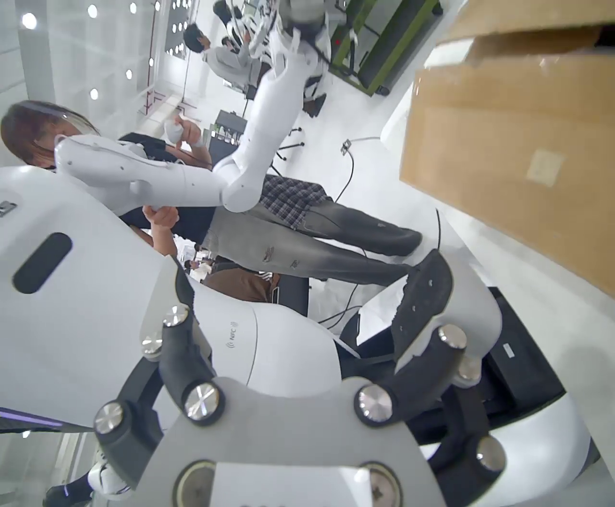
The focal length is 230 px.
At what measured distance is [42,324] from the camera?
0.192 m

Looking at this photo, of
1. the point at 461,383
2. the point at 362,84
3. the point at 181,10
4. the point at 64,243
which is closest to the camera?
the point at 461,383

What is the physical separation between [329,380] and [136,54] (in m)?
6.713

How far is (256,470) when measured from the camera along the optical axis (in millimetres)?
44

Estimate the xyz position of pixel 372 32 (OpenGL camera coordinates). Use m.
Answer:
(0.504, 1.425, -1.436)

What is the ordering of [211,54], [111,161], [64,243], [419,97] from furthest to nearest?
[211,54], [111,161], [419,97], [64,243]

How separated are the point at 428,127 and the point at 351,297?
129.2cm

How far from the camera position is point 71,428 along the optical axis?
0.716 ft

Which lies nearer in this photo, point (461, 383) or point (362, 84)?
point (461, 383)

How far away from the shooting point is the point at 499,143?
179 mm

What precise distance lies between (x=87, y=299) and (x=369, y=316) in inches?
31.52

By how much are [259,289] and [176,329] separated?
1382mm

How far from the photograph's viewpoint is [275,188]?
87.5cm

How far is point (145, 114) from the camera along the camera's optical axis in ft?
16.209

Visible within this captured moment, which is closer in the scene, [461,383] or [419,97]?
[461,383]

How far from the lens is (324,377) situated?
38.7cm

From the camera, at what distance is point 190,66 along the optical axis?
4.602m

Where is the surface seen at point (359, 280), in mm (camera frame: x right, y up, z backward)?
(270, -156, -1011)

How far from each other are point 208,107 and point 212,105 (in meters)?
0.103

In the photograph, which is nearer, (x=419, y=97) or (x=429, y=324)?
(x=429, y=324)

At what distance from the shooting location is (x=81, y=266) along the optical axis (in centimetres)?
23.4

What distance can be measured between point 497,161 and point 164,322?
0.259 meters

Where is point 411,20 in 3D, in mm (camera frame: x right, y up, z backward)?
(640, 1255, -1164)
